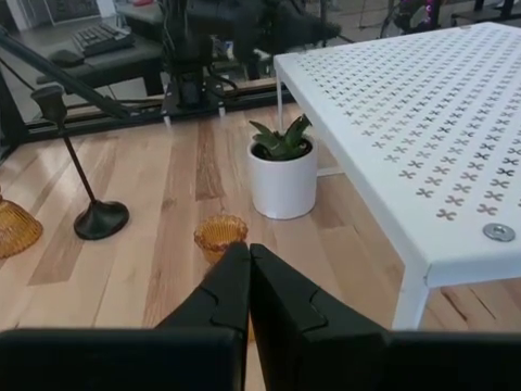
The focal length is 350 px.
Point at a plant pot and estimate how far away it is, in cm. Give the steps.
Location: (283, 179)
Edges: (250, 180), (316, 176)
Apparent size = sqrt((316 - 250)^2 + (180 - 176)^2) = 66 px
Actual size ≈ 7.1 cm
Distance from the camera = focal length * actual size / apparent size = 350 * 7.1 / 66 = 37.7 cm
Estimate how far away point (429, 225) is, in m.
0.14
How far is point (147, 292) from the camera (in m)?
0.33
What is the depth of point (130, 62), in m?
0.93
